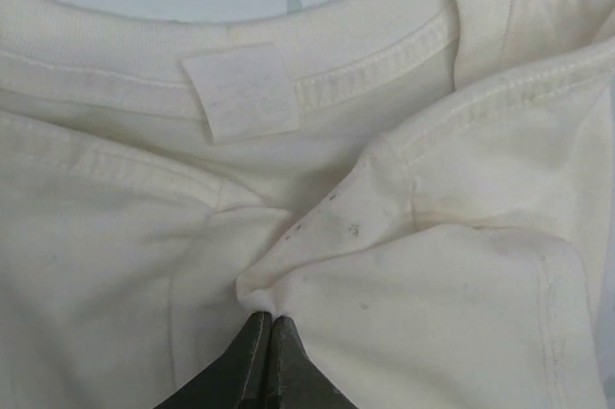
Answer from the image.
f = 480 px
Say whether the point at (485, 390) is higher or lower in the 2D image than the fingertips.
In the 2D image, the point at (485, 390) appears lower than the fingertips.

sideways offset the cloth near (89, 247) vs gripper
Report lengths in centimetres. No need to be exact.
I'd say 5 centimetres left.

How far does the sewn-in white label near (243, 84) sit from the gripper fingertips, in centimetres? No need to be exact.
7 centimetres away.

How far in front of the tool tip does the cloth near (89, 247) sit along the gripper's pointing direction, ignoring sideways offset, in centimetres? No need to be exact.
1 centimetre ahead.

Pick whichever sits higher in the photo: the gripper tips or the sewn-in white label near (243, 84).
In the photo, the sewn-in white label near (243, 84) appears higher than the gripper tips.

